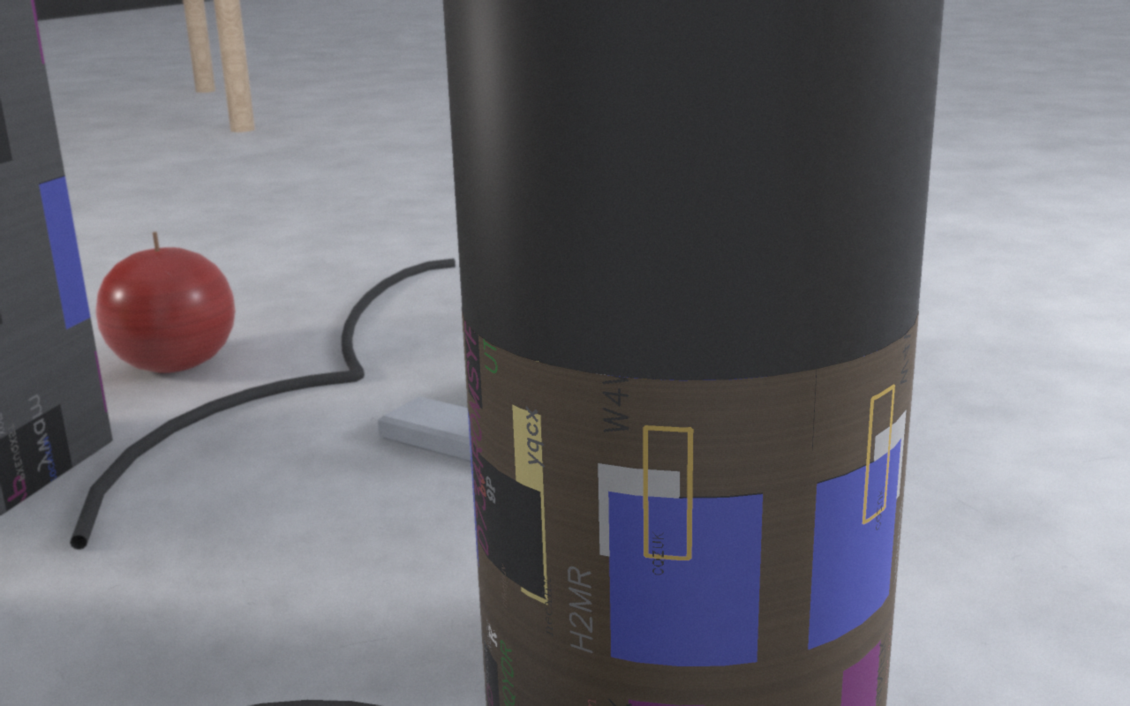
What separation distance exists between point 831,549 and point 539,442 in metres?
0.06

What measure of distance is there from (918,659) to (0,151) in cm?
39.5

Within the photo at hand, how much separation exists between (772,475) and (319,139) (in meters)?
1.17

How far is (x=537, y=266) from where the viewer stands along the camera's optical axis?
19.2cm

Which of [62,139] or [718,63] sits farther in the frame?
[62,139]

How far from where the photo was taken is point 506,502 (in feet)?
0.71

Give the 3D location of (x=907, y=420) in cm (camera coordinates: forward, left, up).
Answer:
(22.0, -6.5, -1.3)

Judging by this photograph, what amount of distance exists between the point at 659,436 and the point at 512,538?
0.136 feet

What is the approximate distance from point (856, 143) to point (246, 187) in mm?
960

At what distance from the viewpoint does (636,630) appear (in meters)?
0.21

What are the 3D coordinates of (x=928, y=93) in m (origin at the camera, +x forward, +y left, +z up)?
(0.194, -0.060, 0.043)

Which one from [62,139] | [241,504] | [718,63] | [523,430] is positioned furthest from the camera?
[62,139]

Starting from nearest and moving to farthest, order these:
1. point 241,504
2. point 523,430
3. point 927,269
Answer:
point 523,430 < point 241,504 < point 927,269

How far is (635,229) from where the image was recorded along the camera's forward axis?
0.18m

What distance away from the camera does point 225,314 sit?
2.038 feet

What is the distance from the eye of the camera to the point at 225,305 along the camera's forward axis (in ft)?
2.04

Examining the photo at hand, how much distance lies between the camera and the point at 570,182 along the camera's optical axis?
0.18 meters

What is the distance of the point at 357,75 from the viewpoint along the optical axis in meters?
1.83

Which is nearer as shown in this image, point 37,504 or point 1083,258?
point 37,504

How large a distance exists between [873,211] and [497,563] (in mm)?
97

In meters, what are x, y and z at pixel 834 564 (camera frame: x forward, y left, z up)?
(0.208, -0.048, -0.038)

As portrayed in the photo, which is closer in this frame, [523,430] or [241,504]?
[523,430]

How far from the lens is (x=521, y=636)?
0.22m
